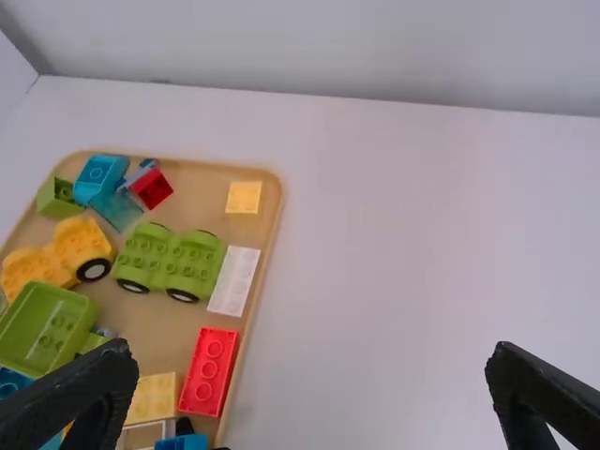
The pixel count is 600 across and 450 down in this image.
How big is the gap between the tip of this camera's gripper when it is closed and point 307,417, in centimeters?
21.5

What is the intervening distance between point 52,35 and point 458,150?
21.32 inches

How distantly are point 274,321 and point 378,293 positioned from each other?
0.094 meters

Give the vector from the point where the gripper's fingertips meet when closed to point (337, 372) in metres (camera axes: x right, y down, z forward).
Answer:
(0.023, 0.081, 0.199)

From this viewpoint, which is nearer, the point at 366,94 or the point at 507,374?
the point at 507,374

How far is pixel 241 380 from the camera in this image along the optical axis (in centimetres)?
29.6

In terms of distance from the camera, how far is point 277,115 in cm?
43.9

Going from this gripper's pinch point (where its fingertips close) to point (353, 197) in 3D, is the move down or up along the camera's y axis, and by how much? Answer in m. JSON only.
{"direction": "up", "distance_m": 0.066}

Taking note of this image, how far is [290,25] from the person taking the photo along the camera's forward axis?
406 millimetres

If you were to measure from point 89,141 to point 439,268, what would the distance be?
42.6cm

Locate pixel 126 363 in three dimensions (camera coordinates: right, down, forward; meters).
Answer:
(-0.046, 0.034, 0.091)

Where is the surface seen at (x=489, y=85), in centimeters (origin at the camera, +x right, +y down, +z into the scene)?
(21.0, -16.5, 41.9)

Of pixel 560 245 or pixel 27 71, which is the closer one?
pixel 560 245

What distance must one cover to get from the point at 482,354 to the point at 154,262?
28.9 cm

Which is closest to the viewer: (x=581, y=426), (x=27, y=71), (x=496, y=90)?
(x=581, y=426)

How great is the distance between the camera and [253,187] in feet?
1.197

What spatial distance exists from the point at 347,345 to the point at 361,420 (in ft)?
0.185

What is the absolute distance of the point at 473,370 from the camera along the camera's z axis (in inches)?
11.26

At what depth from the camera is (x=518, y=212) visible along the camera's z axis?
0.351 metres

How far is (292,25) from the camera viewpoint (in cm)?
40.5

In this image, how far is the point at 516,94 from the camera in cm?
42.0

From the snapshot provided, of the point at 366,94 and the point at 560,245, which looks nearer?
the point at 560,245

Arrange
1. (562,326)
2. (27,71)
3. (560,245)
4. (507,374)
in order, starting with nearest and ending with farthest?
1. (507,374)
2. (562,326)
3. (560,245)
4. (27,71)

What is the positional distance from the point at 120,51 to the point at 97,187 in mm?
226

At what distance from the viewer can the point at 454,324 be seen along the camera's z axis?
0.999ft

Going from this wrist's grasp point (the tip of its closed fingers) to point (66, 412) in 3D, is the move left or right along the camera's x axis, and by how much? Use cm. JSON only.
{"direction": "left", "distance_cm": 4.7}

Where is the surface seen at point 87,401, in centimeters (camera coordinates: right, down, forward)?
(-4.6, 3.6, 7.6)
